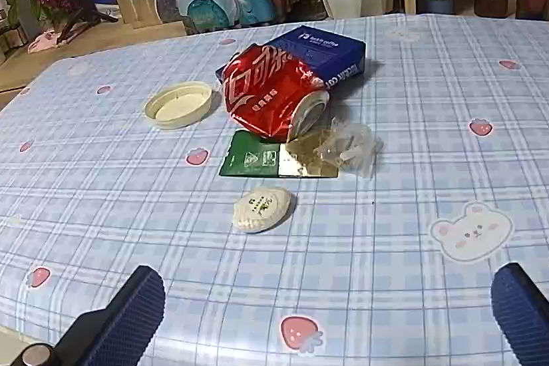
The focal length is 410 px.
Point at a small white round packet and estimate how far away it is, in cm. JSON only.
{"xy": [263, 209], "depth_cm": 33.1}
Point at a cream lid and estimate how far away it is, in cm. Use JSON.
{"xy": [180, 104], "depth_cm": 51.3}
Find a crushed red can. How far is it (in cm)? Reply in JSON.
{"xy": [273, 96], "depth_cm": 41.3}
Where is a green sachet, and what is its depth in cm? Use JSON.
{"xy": [253, 156], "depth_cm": 38.2}
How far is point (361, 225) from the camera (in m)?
0.33
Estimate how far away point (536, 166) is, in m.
0.35
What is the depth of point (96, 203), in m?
0.38
